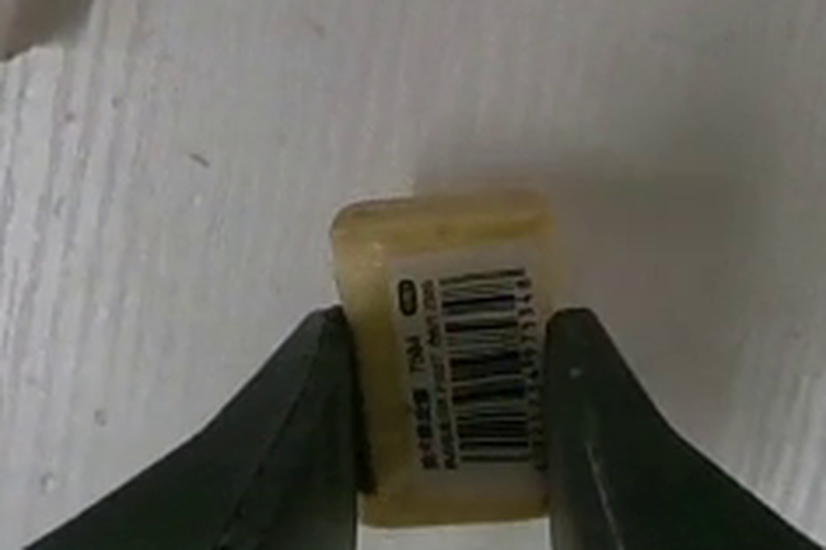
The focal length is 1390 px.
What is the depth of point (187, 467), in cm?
10.0
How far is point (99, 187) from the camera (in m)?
0.162
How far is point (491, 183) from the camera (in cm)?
15.9
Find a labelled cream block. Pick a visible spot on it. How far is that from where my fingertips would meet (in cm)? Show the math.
Where the fingertips would meet: at (459, 343), depth ~ 14.9 cm
Labelled cream block: at (442, 253), depth ~ 14.0 cm
Forward = object depth - fingertip depth = 14.0 - 14.9 = -0.9 cm
Right of the fingertips ~ -0.1 cm
Down from the fingertips ~ -1.0 cm
Total distance = sqrt(forward**2 + right**2 + down**2) = sqrt((-0.9)**2 + (-0.1)**2 + (-1.0)**2) = 1.3 cm
